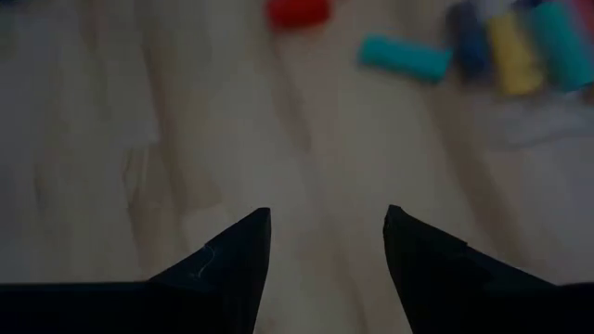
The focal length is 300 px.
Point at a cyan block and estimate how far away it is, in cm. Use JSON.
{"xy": [404, 56], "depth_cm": 27.0}
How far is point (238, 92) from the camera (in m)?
0.297
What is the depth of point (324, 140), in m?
0.279
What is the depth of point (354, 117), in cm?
28.0
